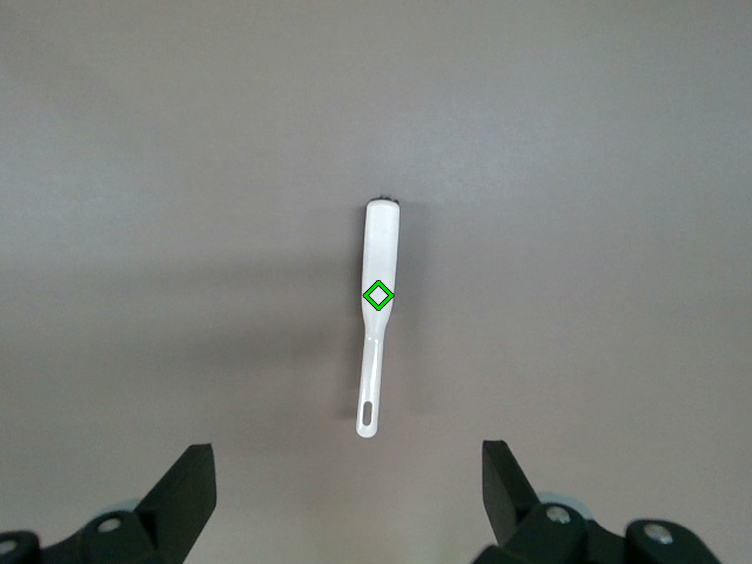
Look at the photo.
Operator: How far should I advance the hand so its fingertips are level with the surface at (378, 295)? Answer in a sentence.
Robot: Moving straight along its axis, the tool tip reaches the level of the surface at (378, 295) after 15 in.
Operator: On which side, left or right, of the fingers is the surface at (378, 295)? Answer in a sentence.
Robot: To grasp the surface at (378, 295), the jaws have to slide right.
